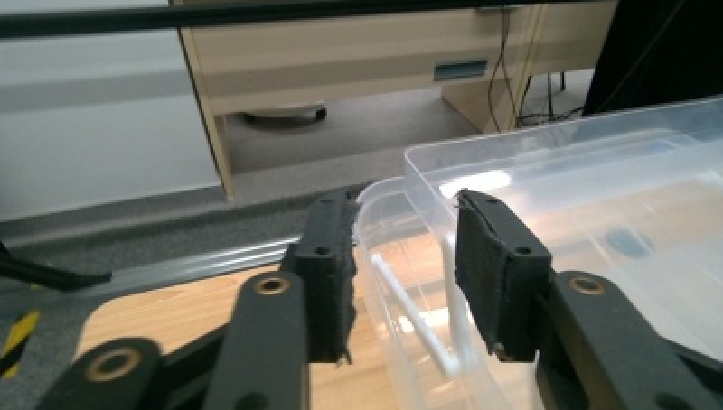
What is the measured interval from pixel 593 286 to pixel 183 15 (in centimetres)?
89.6

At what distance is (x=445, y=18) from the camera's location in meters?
1.295

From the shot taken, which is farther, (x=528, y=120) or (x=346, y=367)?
(x=528, y=120)

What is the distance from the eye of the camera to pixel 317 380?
311 mm

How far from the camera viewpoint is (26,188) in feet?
3.901

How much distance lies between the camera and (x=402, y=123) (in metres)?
1.875

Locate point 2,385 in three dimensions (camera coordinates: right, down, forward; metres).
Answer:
(-0.812, 0.410, 0.901)

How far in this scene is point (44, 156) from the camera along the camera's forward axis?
114.5cm

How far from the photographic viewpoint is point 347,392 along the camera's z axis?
0.304 m

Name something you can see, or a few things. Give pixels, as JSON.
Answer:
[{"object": "top tray", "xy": [568, 138]}]

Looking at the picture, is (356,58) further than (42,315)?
Yes

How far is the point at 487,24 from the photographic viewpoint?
53.34 inches

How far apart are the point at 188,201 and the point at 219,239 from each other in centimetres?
25.0

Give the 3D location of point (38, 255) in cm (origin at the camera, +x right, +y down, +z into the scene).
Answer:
(-99.7, 15.7, 121.7)

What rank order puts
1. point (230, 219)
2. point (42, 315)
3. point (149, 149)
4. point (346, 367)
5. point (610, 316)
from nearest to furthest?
point (610, 316)
point (346, 367)
point (42, 315)
point (149, 149)
point (230, 219)

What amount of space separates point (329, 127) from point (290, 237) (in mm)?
736

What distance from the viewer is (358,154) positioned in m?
1.673

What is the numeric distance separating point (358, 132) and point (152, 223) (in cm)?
93.3
